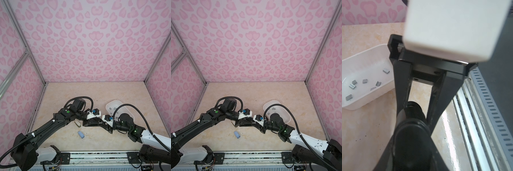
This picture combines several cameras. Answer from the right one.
Report the depth value at the staples seen at x=352, y=86.
302 mm

Give me the depth of point x=450, y=161.
258 mm

Which of point x=354, y=52 and point x=370, y=148 is the camera farther from?
point x=354, y=52

Range to point x=507, y=105?
357 mm

For this image, determine the depth of point x=374, y=9.
503 mm

What is the distance between the camera and point x=395, y=69?
97 mm

